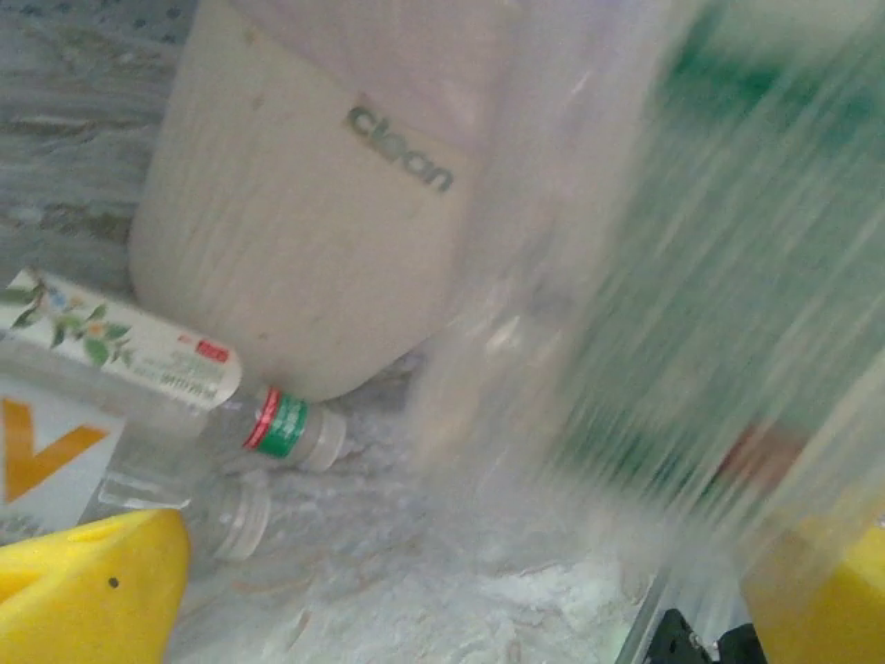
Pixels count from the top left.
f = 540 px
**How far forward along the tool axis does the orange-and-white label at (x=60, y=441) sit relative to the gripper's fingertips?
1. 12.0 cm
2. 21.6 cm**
1.

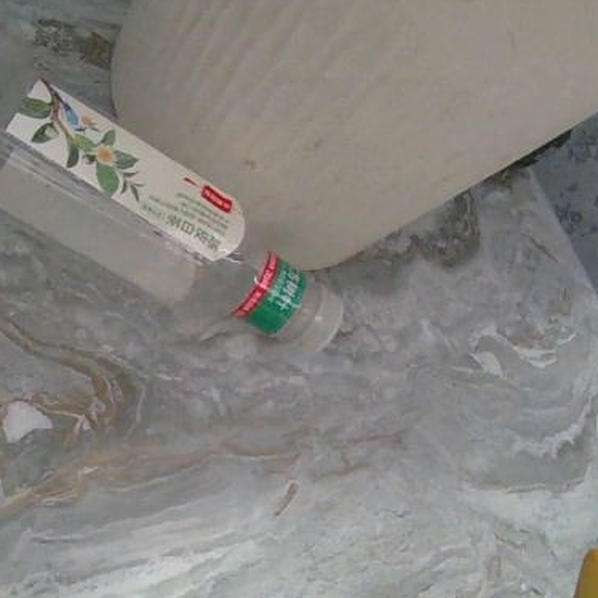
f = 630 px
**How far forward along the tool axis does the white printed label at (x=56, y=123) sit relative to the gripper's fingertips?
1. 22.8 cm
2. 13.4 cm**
1.

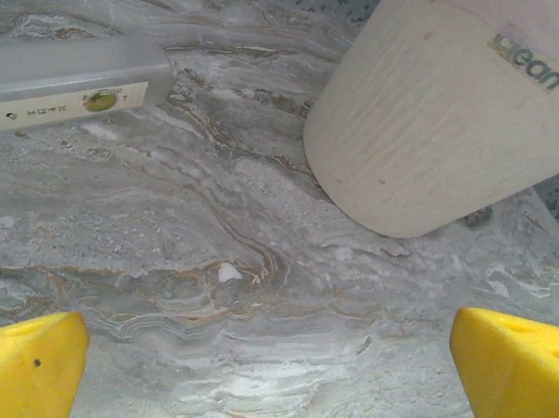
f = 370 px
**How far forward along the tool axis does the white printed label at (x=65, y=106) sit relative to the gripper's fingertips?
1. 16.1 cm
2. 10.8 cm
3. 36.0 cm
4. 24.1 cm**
4.

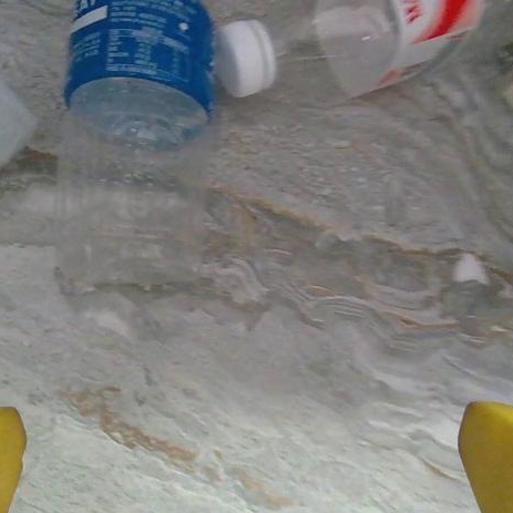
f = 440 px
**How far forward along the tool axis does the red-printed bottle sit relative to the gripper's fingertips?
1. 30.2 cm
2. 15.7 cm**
2.

